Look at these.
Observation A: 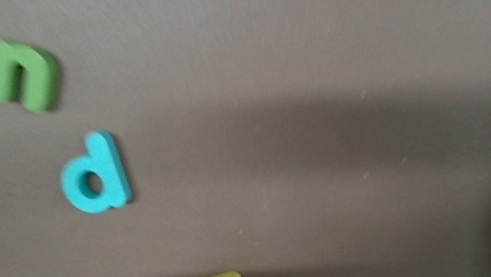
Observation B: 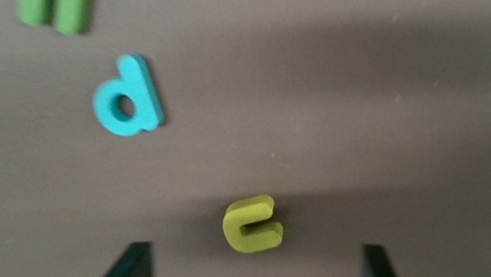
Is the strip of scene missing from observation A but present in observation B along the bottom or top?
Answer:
bottom
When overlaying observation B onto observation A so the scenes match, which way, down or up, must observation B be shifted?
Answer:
down
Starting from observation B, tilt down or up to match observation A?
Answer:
up
